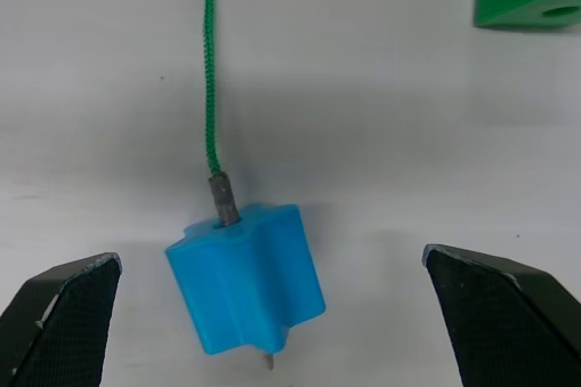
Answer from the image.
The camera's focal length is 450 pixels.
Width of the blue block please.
0.031m
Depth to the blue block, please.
0.099m
